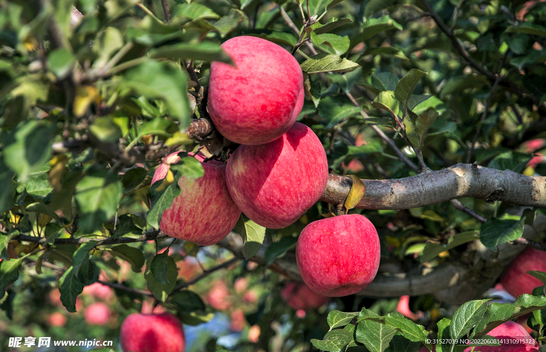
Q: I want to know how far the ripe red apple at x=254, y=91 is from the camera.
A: That's 396 mm.
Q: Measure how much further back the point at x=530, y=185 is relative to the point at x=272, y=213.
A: Something like 92 mm.
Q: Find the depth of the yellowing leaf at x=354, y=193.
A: About 495 mm from the camera.
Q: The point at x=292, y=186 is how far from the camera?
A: 452 mm.
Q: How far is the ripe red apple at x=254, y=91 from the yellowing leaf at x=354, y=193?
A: roughly 155 mm
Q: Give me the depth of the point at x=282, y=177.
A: 451 mm from the camera.
